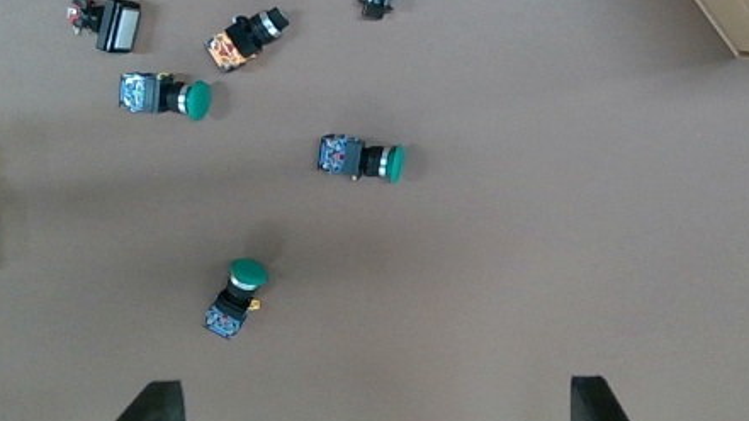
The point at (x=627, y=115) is 0.0 centimeters above the floor.
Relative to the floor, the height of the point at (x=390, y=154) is 2.3 centimeters.
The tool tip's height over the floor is 49.0 centimeters.
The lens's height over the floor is 64.0 centimeters.
